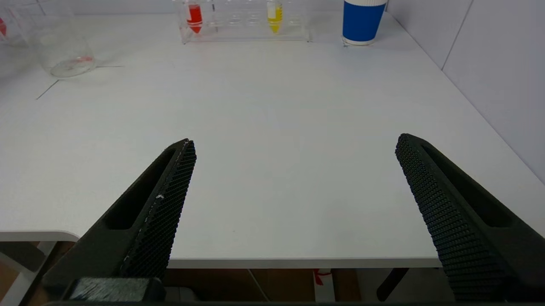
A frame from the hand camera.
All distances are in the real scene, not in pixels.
How far does the spot at <341, 23> sit from the spot at <378, 216>? Answer: Around 471 millimetres.
State how much farther from the camera the spot at <205, 105> is than the spot at <190, 193>. Answer: That's about 106 millimetres.
So how far away from us is the spot at <146, 112> in this picture? Answer: About 357 millimetres from the camera.
At what distance from the camera does the spot at <378, 216> appear? Answer: The camera is 242 millimetres from the spot at <378, 216>.
Say whether the spot at <341, 23> is located less than 450 millimetres from the camera that shot this. Yes or no? Answer: No.
